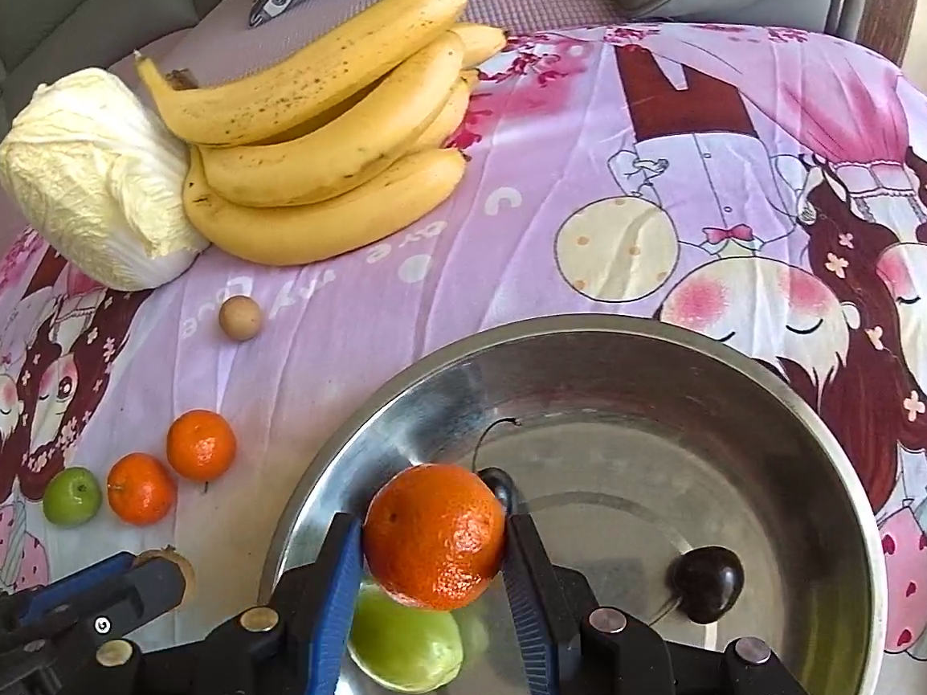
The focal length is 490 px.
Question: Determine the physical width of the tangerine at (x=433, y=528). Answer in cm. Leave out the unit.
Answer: 3.4

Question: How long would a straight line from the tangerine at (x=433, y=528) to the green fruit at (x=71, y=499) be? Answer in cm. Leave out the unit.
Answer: 26.4

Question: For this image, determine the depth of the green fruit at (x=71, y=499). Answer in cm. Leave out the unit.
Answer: 24.6

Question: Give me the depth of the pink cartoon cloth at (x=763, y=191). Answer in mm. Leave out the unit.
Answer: 197

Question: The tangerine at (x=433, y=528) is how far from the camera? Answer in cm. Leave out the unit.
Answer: 10.8

